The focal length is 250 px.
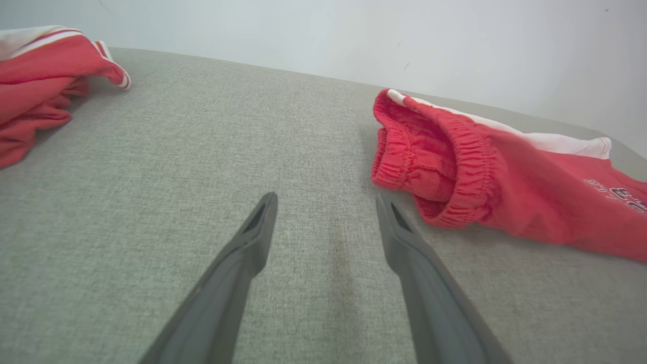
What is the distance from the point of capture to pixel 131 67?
10.85 inches

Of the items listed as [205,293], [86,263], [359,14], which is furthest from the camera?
[359,14]

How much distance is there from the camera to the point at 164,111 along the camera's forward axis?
215 mm

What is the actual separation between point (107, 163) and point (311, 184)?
0.14 m

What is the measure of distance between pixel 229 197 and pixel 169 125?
99 mm

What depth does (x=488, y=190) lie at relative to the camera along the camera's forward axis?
0.14 m

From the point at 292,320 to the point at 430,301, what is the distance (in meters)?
0.08

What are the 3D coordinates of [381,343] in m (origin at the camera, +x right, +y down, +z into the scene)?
(0.029, 0.076, 0.124)

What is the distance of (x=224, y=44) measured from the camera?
50.0 cm

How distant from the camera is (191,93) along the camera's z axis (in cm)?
24.6

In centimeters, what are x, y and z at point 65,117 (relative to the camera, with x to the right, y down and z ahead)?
(-20.4, -6.1, 18.2)

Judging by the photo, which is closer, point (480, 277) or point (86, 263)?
point (86, 263)

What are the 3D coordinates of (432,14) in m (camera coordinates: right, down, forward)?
(0.221, -0.367, 0.489)

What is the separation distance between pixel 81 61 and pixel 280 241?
0.747ft

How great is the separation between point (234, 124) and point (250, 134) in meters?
0.02

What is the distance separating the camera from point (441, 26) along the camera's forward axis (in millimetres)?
503

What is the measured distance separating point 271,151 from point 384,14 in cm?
46.4

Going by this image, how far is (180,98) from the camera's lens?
0.771 ft

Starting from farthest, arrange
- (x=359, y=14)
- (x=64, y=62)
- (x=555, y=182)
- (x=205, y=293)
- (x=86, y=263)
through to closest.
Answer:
1. (x=359, y=14)
2. (x=64, y=62)
3. (x=555, y=182)
4. (x=86, y=263)
5. (x=205, y=293)

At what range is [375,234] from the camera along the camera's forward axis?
0.16m

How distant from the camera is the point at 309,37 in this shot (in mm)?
503

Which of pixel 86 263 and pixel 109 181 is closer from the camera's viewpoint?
pixel 86 263
